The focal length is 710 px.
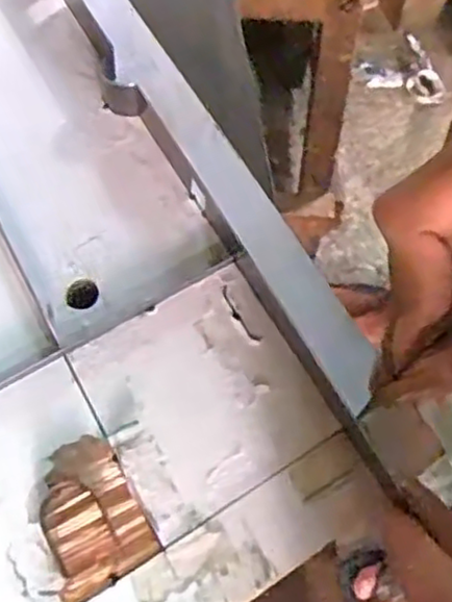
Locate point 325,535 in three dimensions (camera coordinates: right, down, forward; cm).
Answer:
(2.9, 6.7, 22.2)

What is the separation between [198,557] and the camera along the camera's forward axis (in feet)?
0.71

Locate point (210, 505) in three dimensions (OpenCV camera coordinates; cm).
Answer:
(-0.5, 5.9, 22.2)

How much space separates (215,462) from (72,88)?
14.8 centimetres

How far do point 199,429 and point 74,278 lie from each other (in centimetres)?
6.4

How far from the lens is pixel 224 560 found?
21.8 centimetres

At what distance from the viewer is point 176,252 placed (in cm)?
24.7

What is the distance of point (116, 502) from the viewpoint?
0.728ft

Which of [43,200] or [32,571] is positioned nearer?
[32,571]

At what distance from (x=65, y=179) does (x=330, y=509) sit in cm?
14.0

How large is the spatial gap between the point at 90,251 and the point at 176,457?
73 mm

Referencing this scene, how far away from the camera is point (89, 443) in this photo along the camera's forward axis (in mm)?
225

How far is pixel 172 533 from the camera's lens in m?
0.22

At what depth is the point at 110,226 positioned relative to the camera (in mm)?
248

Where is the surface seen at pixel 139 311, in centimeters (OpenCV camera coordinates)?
(-2.9, 0.3, 23.9)

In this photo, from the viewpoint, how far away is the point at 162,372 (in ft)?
0.77

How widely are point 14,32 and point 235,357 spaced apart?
6.21 inches

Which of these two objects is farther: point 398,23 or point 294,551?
point 398,23

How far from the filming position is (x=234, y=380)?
234 mm

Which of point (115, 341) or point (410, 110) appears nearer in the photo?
point (115, 341)

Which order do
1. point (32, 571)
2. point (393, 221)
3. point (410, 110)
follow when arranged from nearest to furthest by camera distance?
1. point (393, 221)
2. point (32, 571)
3. point (410, 110)

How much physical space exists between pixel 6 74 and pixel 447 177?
17.6 centimetres

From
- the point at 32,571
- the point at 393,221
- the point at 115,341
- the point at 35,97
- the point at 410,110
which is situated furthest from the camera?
the point at 410,110
